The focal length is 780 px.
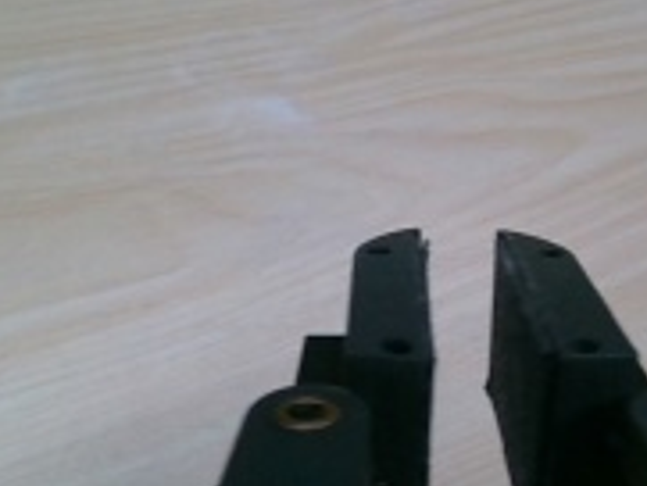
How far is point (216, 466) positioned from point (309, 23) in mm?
149

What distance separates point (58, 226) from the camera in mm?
200

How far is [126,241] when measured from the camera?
19.9 centimetres

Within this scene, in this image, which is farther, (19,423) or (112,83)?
(112,83)

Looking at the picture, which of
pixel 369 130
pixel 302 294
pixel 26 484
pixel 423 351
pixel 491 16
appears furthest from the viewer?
pixel 491 16

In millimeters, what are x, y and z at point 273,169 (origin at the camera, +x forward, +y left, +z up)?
(218, 13, 20)

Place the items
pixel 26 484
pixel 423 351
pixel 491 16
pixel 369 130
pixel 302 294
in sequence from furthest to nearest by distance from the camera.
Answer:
pixel 491 16
pixel 369 130
pixel 302 294
pixel 26 484
pixel 423 351

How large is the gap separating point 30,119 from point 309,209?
0.258ft

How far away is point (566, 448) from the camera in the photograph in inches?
3.09

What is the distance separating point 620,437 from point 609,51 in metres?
0.22

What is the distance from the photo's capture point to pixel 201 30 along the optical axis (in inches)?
9.77

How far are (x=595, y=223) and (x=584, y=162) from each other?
0.92 inches

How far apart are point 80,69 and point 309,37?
0.07 m

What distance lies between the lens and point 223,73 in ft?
0.78

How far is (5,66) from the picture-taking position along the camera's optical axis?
0.23 m

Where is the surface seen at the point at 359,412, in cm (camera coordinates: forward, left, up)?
(7.5, -0.4, -1.7)

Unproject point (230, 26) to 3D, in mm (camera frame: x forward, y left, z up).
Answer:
(251, 28, 67)

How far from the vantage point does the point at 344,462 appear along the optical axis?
0.222 feet

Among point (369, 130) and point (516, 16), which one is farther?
point (516, 16)

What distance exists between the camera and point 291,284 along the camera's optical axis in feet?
0.64

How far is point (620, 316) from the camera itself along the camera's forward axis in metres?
0.20

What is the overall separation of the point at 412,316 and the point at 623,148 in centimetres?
17.4
